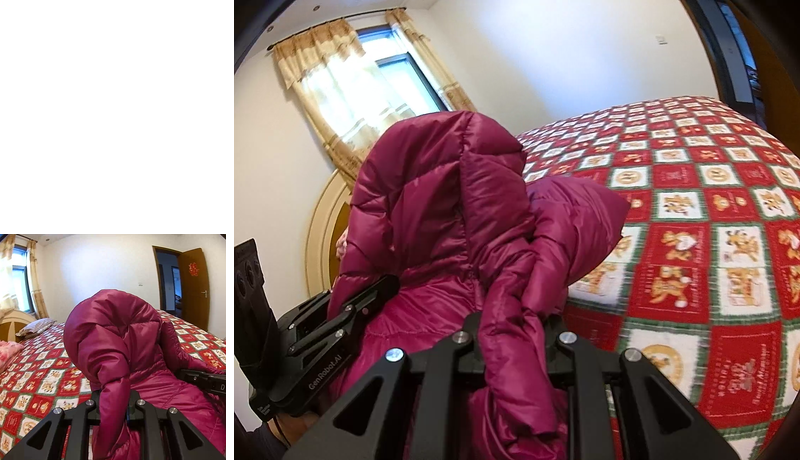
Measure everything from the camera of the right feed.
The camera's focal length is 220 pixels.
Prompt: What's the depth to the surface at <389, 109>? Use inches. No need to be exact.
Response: Approx. 48 in

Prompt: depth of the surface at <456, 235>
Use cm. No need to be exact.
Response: Approx. 14 cm

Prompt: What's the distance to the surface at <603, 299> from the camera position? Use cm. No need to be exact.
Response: Approx. 22 cm

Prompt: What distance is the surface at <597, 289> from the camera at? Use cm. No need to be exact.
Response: Approx. 23 cm

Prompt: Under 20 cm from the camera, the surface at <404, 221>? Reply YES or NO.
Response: YES

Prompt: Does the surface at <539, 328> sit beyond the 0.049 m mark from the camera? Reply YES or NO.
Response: YES

